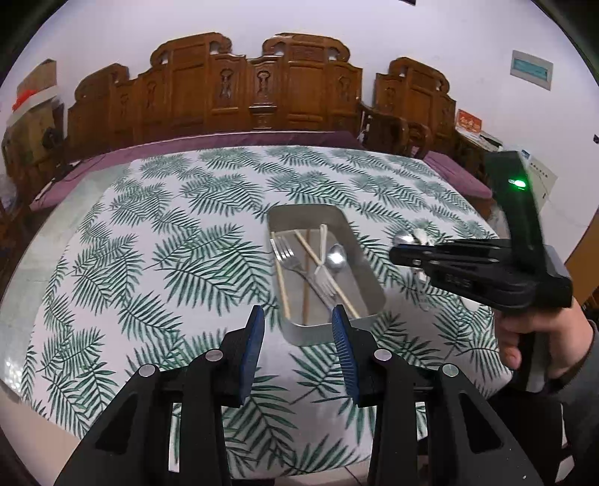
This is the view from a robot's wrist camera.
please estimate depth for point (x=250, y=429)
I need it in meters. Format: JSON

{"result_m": 0.183}

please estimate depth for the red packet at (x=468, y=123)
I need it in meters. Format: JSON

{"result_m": 1.239}

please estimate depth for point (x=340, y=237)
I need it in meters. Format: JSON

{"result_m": 0.382}

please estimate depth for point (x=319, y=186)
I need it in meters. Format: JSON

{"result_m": 0.523}

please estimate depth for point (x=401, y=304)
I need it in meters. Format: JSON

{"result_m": 0.312}

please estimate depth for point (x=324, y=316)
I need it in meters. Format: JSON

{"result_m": 0.290}

